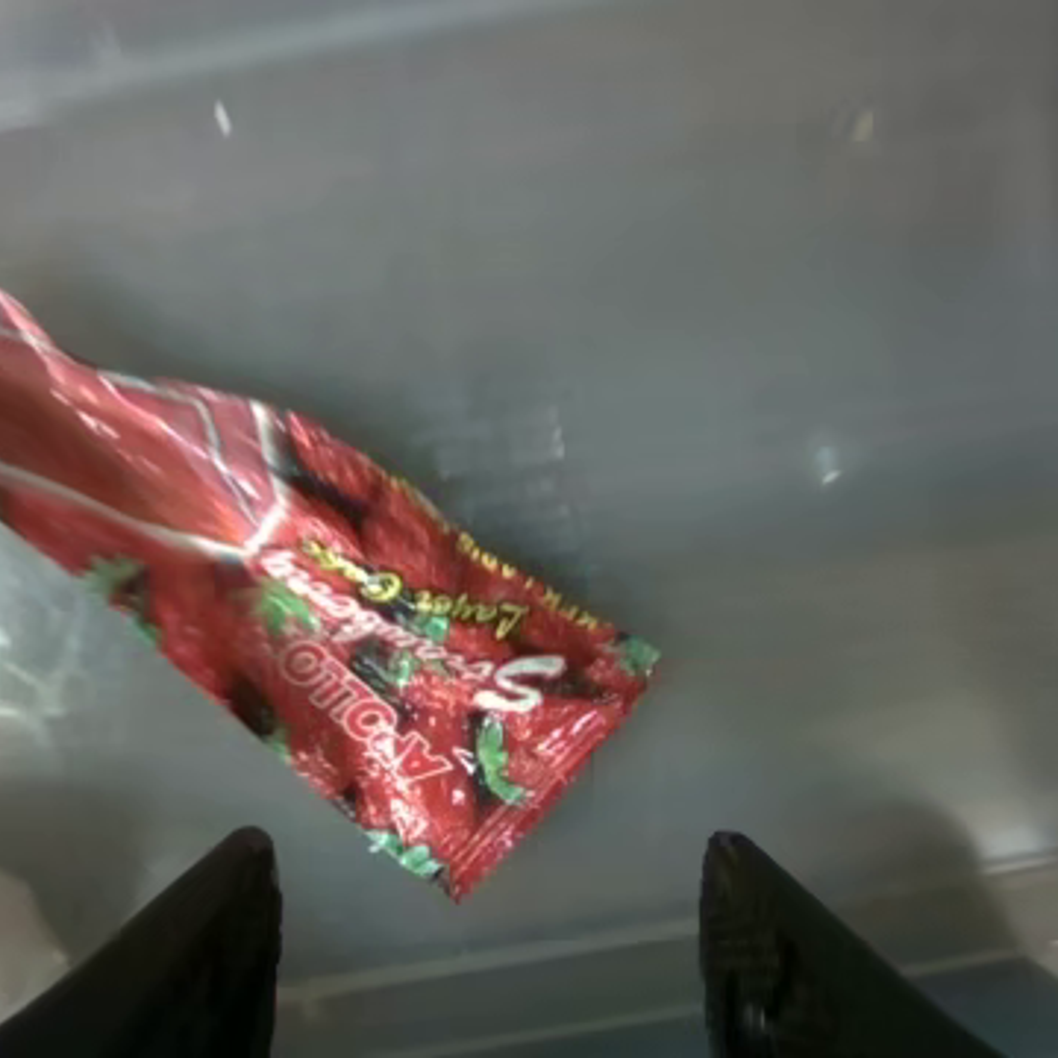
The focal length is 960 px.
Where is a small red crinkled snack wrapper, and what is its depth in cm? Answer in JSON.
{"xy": [427, 680], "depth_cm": 15.1}
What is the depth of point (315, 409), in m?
0.166
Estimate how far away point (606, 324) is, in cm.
16.5
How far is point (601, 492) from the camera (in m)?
0.168
